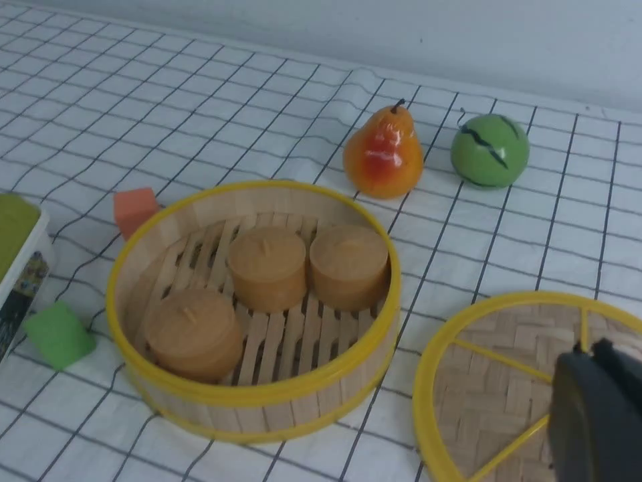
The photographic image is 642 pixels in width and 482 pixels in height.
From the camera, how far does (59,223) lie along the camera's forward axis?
0.619 meters

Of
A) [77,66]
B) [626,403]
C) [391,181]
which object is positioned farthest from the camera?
[77,66]

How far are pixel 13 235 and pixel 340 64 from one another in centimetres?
48.5

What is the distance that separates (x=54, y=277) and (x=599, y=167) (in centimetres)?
55.6

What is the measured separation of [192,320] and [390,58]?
537 millimetres

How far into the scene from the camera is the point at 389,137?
0.578 m

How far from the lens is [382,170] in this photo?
58.9 cm

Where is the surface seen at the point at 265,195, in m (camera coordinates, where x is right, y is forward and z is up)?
(-0.050, 0.549, 0.041)

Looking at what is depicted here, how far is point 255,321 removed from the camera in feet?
1.587

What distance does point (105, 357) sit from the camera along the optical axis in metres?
0.497

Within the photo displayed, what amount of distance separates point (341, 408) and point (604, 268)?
27.8 cm

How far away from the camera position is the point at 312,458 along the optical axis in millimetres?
426

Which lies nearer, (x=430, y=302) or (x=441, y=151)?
(x=430, y=302)

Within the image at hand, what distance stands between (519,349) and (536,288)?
9.9cm

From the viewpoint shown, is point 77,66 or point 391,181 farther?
point 77,66

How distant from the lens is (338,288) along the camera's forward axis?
18.36 inches

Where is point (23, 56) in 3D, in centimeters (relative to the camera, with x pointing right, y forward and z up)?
(-41.5, 88.2, 25.8)

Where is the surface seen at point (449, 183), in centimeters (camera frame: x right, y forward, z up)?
(13.5, 63.5, 6.1)

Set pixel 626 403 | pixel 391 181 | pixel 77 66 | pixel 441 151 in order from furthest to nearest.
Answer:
pixel 77 66, pixel 441 151, pixel 391 181, pixel 626 403

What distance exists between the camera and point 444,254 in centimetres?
56.2

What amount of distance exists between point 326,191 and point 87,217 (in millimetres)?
254

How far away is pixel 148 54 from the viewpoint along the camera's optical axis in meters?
0.873

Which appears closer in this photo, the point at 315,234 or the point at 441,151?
the point at 315,234
